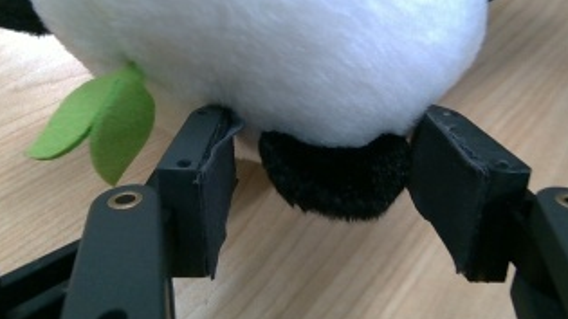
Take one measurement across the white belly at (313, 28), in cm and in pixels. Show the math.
Physical span ~ 12.1 cm
Edges: (49, 28), (485, 28)
Span in pixels = 485 - 49 = 436 px
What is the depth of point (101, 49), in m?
0.109
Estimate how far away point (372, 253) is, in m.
0.147
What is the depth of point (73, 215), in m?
0.143
